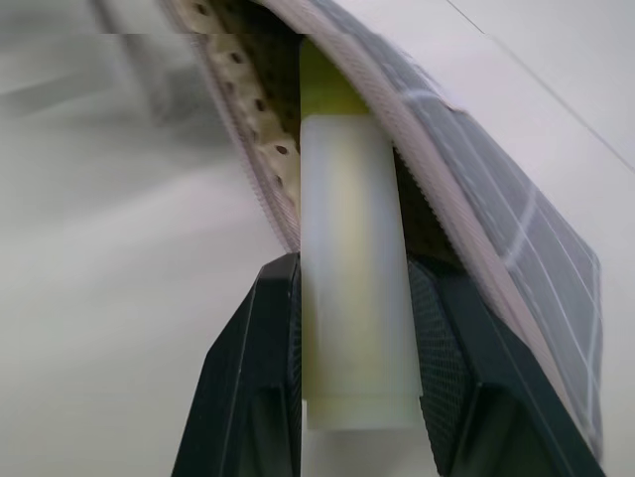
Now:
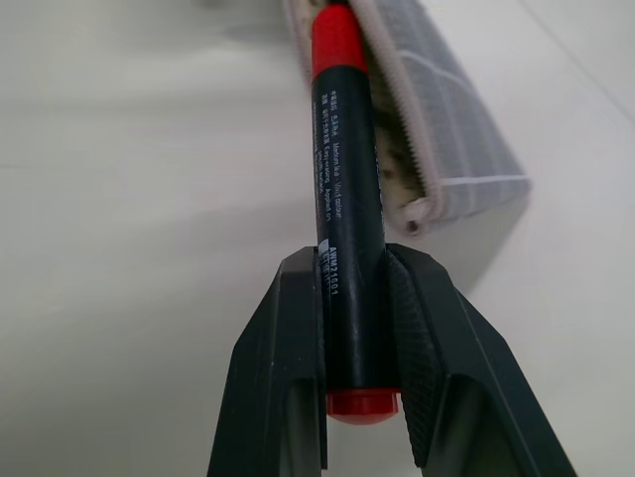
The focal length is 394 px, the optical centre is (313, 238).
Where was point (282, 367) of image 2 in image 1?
on the gripper
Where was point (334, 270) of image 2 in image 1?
moved
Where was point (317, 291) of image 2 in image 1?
on the gripper
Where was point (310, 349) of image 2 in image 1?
on the gripper
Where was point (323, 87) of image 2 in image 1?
moved
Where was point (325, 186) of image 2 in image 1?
moved
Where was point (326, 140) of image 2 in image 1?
moved
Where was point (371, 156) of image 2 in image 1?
moved
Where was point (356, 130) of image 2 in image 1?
moved
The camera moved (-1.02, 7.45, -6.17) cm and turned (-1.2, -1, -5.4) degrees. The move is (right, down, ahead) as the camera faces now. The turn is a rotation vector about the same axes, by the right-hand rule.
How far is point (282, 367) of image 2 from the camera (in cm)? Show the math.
In image 1: it moves with the camera, so can't triangulate
Depth ≈ 6.0 cm
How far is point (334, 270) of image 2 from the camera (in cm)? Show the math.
In image 1: it moved, so can't triangulate
Depth ≈ 8.8 cm
